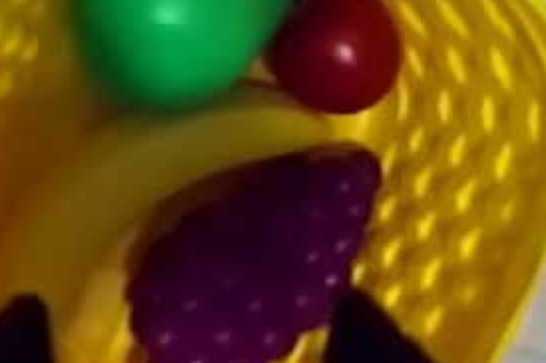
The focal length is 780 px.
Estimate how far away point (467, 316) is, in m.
0.237
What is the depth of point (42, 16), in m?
0.232
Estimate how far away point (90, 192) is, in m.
0.254
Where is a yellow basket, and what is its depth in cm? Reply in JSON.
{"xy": [523, 148], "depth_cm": 23.6}
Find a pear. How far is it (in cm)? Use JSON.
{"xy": [168, 4], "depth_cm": 22.2}
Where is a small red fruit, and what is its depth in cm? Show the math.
Position in the image: (335, 50)
Endpoints: (298, 99), (388, 9)
Apparent size = √((388 - 298)² + (99 - 9)²) = 127 px
True size ≈ 4.4 cm
Depth = focal length · true size / apparent size = 780 · 4.4 / 127 = 27.0 cm
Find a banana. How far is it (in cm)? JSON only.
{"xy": [68, 198], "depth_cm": 25.5}
